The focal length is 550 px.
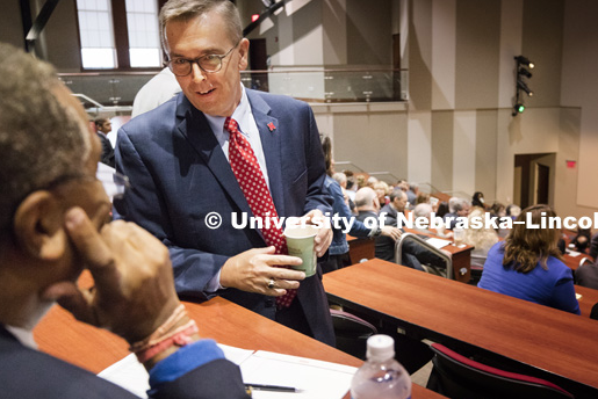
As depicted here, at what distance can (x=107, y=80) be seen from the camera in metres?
10.9

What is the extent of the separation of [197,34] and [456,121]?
11.0 meters

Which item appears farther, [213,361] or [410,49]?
[410,49]

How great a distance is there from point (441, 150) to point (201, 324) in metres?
11.0

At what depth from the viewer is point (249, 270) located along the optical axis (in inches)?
52.6

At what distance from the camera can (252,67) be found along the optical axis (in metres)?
14.3

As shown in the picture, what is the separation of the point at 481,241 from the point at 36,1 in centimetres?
1120

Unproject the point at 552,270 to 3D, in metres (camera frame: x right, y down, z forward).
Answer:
(1.33, 0.38, 2.71)

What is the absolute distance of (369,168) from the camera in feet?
37.9

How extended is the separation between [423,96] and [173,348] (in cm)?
1159

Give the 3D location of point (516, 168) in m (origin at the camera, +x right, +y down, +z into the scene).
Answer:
(5.22, -0.74, 12.52)

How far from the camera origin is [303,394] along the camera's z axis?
1057 millimetres

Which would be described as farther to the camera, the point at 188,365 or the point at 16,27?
the point at 16,27

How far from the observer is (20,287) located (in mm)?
597

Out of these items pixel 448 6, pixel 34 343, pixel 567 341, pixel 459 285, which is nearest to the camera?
pixel 34 343

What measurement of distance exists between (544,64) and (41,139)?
13.1m

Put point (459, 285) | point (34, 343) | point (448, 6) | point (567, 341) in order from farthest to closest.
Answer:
point (448, 6)
point (459, 285)
point (567, 341)
point (34, 343)

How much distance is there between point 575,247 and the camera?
6993 mm

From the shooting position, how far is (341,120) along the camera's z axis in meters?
11.3

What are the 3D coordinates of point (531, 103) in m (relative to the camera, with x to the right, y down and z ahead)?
(5.39, -2.23, 12.05)

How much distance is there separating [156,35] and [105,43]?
1189mm

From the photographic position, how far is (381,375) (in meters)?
0.88

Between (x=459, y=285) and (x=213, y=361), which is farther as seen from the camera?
(x=459, y=285)
